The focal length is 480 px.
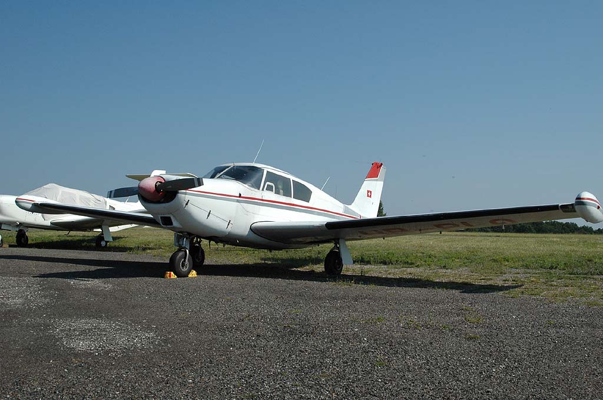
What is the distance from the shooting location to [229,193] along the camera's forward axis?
10203mm

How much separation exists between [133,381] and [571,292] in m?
7.55

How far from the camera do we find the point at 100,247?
20.1 metres

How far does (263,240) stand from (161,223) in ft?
8.39

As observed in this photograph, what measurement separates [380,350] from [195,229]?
20.7ft

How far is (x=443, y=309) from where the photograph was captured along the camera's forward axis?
623 centimetres

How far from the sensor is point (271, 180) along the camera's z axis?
37.4 feet

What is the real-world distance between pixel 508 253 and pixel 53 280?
605 inches

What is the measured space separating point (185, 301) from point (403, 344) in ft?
11.2

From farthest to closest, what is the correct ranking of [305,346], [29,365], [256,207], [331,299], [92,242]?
[92,242] > [256,207] > [331,299] > [305,346] > [29,365]

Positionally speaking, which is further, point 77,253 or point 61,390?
point 77,253

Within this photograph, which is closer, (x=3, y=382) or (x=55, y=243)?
(x=3, y=382)

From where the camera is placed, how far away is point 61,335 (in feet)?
14.8

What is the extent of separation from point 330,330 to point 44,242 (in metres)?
21.3

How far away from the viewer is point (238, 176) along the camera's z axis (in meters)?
10.9

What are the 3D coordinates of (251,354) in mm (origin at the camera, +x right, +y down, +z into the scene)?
(-415, 1289, 3982)

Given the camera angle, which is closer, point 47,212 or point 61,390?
point 61,390

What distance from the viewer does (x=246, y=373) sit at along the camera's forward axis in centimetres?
348

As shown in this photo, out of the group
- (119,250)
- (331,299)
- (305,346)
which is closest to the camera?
(305,346)

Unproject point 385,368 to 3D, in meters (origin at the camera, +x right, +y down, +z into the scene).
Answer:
(0.64, 1.28, 3.63)

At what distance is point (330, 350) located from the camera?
4125 millimetres

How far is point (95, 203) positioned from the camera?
879 inches

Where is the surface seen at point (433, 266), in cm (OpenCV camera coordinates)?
(373, 189, 1348)
